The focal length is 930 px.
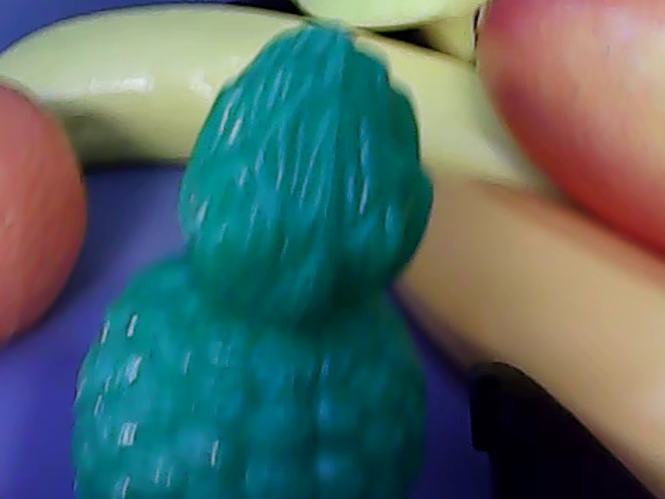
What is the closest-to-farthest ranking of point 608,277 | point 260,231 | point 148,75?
point 260,231
point 608,277
point 148,75

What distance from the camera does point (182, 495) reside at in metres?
0.094

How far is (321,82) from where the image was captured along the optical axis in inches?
3.64

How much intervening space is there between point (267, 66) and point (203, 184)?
1.4 cm

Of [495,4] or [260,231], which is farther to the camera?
[495,4]

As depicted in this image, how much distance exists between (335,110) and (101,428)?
0.136 ft

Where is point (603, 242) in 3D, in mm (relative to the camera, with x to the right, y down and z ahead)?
(42, -1, 139)

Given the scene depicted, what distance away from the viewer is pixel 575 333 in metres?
0.133

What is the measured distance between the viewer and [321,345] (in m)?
0.097

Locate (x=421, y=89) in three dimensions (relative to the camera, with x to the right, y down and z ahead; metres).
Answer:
(0.017, -0.031, 0.179)

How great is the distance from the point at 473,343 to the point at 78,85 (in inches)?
4.48

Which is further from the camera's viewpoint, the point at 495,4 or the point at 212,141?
the point at 495,4

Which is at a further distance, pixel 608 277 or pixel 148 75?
pixel 148 75

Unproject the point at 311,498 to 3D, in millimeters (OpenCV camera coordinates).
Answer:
(-2, 26, 96)

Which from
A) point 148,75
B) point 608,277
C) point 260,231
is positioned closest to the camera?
point 260,231

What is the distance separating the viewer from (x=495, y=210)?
0.150 m

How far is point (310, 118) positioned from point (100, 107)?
12.9cm

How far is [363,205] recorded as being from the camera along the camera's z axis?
9.2 cm

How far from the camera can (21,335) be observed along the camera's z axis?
0.569 feet

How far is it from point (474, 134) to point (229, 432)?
0.304 feet

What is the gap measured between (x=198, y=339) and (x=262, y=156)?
20mm

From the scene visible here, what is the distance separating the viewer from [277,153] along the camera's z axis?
9.1 cm

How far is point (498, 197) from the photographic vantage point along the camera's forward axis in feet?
0.501
